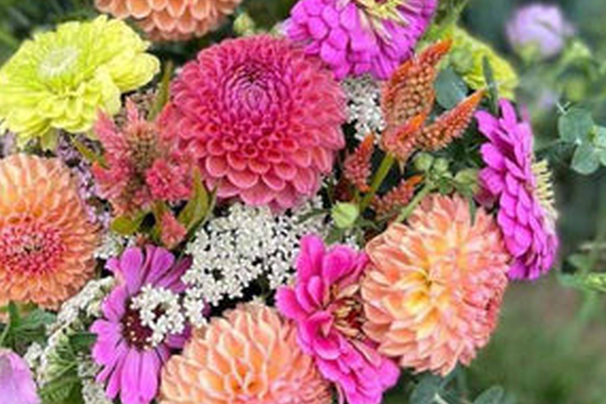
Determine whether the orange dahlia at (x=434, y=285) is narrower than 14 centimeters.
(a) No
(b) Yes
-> b
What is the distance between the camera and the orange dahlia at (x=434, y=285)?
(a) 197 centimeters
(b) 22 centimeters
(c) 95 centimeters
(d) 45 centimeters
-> c
